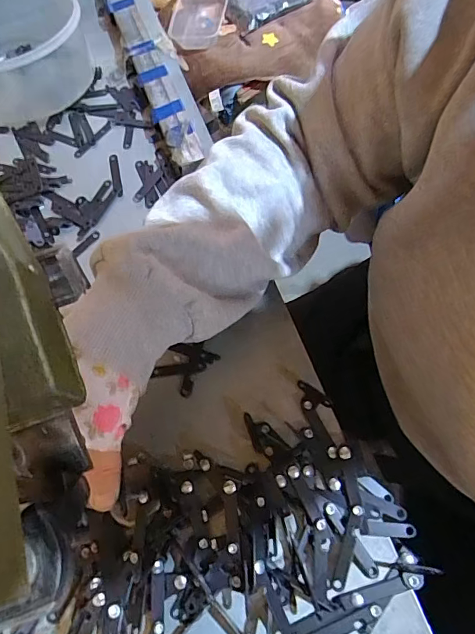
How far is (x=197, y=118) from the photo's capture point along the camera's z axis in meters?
0.432

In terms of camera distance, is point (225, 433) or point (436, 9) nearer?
point (436, 9)

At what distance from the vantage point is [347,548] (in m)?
0.293

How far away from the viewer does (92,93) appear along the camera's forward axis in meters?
0.490

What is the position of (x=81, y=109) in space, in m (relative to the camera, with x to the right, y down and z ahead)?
(-0.170, -0.225, 0.481)

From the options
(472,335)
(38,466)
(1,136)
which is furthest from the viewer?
(1,136)

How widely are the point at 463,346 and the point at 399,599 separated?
16.3 centimetres

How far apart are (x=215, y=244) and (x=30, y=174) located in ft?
0.925

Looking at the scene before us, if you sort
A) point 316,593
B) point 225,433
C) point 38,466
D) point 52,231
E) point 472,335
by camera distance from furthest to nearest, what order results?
1. point 52,231
2. point 225,433
3. point 316,593
4. point 472,335
5. point 38,466

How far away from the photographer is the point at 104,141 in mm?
463

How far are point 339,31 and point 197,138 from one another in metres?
0.160

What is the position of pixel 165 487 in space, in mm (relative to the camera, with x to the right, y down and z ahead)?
(-49, 117, 312)

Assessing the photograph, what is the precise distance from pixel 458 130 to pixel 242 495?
9.80 inches

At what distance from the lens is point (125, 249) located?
255 millimetres

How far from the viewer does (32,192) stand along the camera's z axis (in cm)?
44.0

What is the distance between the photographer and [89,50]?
1.711 feet

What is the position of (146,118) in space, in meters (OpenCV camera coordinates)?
(-0.096, -0.207, 0.464)

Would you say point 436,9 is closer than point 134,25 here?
Yes

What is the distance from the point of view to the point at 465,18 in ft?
0.727

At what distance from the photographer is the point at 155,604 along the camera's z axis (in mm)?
293

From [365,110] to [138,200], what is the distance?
228 millimetres

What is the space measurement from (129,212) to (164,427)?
205 mm

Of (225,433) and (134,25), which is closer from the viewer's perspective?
(225,433)
